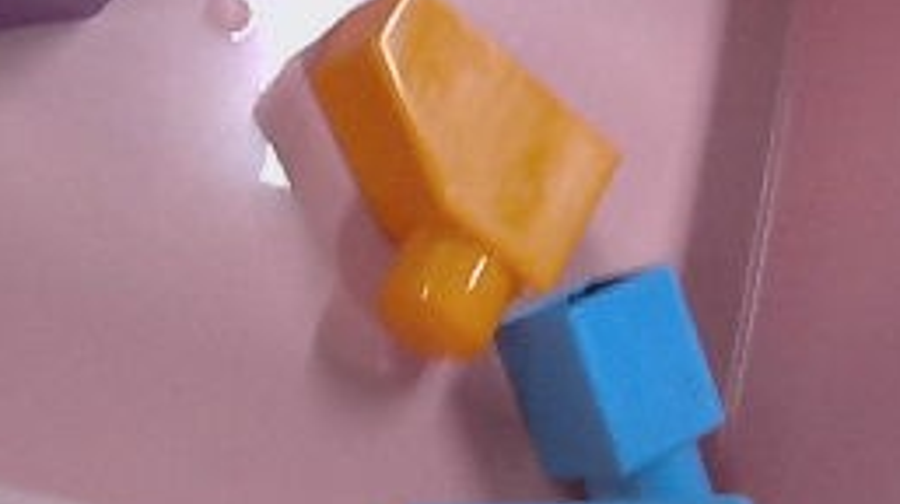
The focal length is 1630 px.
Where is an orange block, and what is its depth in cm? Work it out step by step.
Position in the image: (485, 176)
Edge pixels: (305, 65), (550, 281)
Size in pixels = √((550 - 305)² + (281 - 65)²) = 327 px
Actual size ≈ 7.0 cm
Distance from the camera = focal length · actual size / size in pixels = 1630 · 7.0 / 327 = 34.9 cm
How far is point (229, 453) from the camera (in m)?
0.339
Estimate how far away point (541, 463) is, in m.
0.372
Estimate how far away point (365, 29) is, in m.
0.340
